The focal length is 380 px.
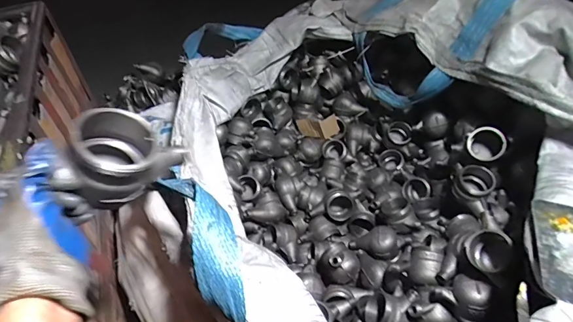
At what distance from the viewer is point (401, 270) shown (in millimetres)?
842

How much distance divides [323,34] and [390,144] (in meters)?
0.413

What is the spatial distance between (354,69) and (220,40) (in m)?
0.500

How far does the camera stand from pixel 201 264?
1.602 feet

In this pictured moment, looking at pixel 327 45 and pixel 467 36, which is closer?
pixel 467 36

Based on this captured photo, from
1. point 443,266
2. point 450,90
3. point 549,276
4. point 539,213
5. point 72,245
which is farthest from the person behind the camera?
point 450,90

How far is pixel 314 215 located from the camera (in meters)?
1.121

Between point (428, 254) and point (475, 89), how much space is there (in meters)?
0.396

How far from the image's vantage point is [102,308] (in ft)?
2.490

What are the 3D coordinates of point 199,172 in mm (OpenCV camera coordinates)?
(-208, 27, 902)

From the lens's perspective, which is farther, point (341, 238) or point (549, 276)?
point (341, 238)

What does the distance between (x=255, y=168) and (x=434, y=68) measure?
0.601m

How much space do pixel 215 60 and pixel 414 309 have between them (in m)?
0.935

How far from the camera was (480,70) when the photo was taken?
2.658 ft

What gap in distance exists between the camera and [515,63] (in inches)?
28.96

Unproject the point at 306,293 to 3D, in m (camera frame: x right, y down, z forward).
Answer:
(0.033, 0.218, 0.621)

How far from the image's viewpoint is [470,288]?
2.320 ft

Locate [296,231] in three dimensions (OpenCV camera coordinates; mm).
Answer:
(31, 212, 1141)

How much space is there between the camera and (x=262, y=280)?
62.5cm

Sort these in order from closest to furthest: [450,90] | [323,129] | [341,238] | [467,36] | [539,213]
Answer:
[539,213] → [467,36] → [450,90] → [341,238] → [323,129]

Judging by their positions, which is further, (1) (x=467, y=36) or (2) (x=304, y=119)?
(2) (x=304, y=119)

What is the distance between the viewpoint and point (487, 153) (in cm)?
91.2

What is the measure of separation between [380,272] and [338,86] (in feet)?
2.118
